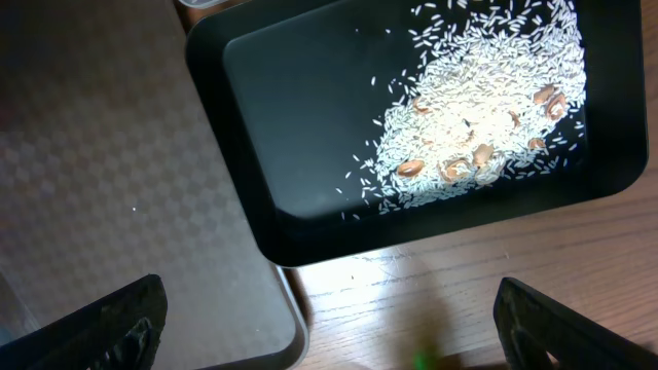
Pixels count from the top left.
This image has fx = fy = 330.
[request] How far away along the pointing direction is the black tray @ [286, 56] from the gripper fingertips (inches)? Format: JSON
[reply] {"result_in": 8}
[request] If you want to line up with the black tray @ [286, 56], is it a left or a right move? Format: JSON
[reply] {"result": "left"}
